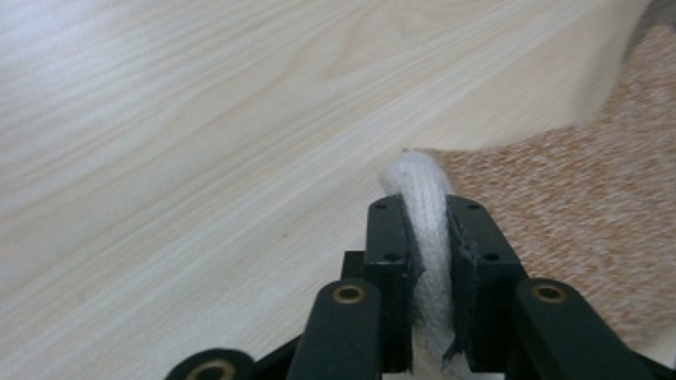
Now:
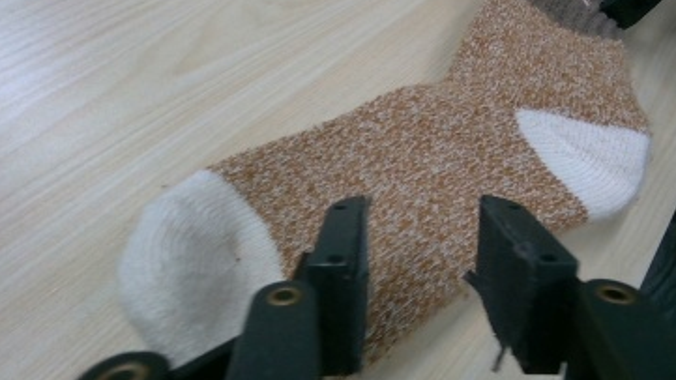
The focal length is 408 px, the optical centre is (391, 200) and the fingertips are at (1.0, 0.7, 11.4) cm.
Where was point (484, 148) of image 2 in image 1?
[655, 203]
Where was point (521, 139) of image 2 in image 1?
out of view
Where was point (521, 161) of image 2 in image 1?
out of view
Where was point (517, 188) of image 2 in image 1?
out of view
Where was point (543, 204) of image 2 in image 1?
out of view
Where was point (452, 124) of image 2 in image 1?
[625, 173]
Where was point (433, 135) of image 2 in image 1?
[607, 181]
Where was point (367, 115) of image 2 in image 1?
[541, 149]
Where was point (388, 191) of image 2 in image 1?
[565, 232]
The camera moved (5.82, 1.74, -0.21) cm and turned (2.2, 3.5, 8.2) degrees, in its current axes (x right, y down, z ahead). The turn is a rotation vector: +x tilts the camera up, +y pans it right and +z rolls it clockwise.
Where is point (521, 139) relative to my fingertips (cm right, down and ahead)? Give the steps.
Match in image 1: out of view, so can't triangulate
Depth ≈ 19.5 cm
Right of the camera = (x - centre x) × depth / focal length = (521 - 391) × 19.5 / 408 = 6.2 cm
Down from the camera = (y - centre y) × depth / focal length = (139 - 200) × 19.5 / 408 = -2.9 cm
Offset = (right, down, depth) - fingertips = (6.2, -2.9, 19.5) - (1.0, 0.7, 11.4) = (5.2, -3.6, 8.1) cm
Between the fingers? no
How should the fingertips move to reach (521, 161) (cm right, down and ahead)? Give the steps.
Match in image 1: out of view, so can't triangulate
Depth ≈ 18.8 cm
Right of the camera = (x - centre x) × depth / focal length = (521 - 391) × 18.8 / 408 = 6.0 cm
Down from the camera = (y - centre y) × depth / focal length = (161 - 200) × 18.8 / 408 = -1.8 cm
Offset = (right, down, depth) - fingertips = (6.0, -1.8, 18.8) - (1.0, 0.7, 11.4) = (5.0, -2.5, 7.4) cm
Between the fingers? no
